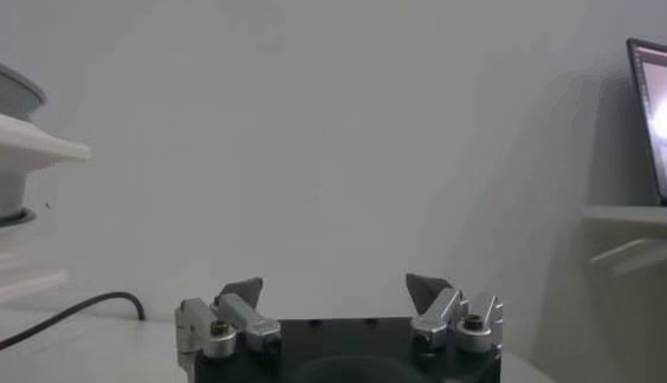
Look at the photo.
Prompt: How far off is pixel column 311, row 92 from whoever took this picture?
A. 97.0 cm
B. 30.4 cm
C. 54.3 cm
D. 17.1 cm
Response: C

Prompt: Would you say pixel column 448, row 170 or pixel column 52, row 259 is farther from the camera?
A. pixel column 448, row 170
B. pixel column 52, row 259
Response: A

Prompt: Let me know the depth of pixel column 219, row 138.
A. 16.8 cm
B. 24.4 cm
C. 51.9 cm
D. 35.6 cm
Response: C

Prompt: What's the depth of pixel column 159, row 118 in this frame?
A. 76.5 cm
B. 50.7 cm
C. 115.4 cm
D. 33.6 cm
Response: B

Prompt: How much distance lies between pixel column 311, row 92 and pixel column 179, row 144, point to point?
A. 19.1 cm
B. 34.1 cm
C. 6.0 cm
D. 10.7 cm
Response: A

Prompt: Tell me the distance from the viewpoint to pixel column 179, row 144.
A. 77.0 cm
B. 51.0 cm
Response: B

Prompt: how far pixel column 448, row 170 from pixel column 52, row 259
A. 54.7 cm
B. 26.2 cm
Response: A

